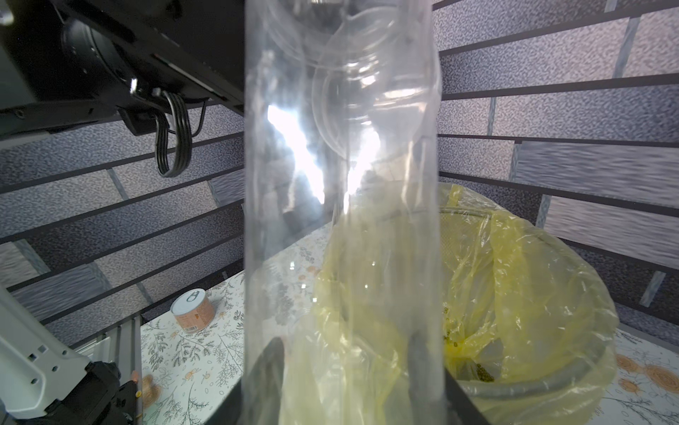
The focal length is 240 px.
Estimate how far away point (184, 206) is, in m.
0.65
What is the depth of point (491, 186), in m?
0.57
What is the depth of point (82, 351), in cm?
56.0
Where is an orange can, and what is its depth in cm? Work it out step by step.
Location: (192, 309)
Opposite edges: (183, 294), (204, 328)
Size in the image = sqrt((204 - 183)^2 + (328 - 294)^2) = 40 px
True size: about 9.5 cm
Depth = focal length * true size / size in the image = 240 * 9.5 / 40 = 57.0 cm
